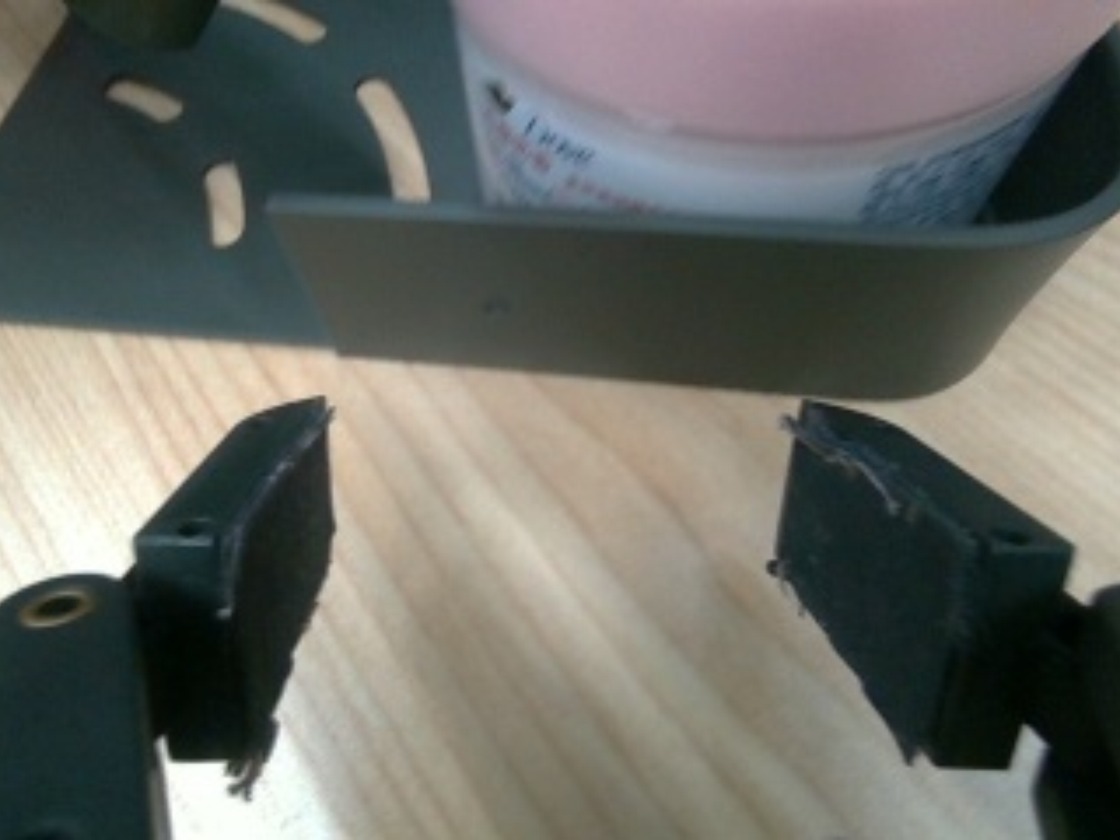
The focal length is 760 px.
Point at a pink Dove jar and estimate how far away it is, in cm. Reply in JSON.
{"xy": [764, 110], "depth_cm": 8.8}
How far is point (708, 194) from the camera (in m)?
0.101
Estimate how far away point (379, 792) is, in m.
0.110
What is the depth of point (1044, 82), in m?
0.094
